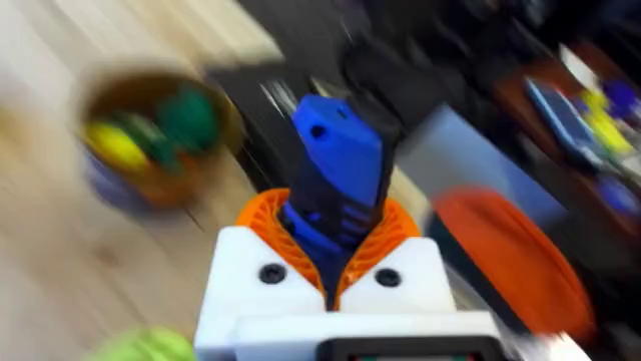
What is the distance between the camera and the surface at [507, 298]? Answer in a sentence.

The picture puts the surface at [507, 298] at a depth of 17.1 inches.

I wonder if the screwdriver at [334, 181] is further away from the camera than the surface at [627, 45].

No

So how far away from us is the surface at [120, 74] in this picture? Answer in a sentence.

The picture puts the surface at [120, 74] at a depth of 13.6 inches.

Is it the case that the surface at [611, 295] is closer to the camera than the surface at [116, 62]?

No

Determine whether the surface at [579, 287] or the surface at [535, 137] is closer to the camera. Answer in a sentence.

Looking at the surface at [579, 287] and the surface at [535, 137], the camera sits closer to the surface at [579, 287].

How far apart are the screwdriver at [334, 181] and the surface at [507, 298] in real space, point to point? Answer in a sentence.

The vector from the screwdriver at [334, 181] to the surface at [507, 298] has a length of 15.2 inches.

Not the pixel distance, the real one: how far is the surface at [611, 295] from the surface at [120, 74]? Answer in a sentence.

The straight-line distance between the surface at [611, 295] and the surface at [120, 74] is 85.8 inches.

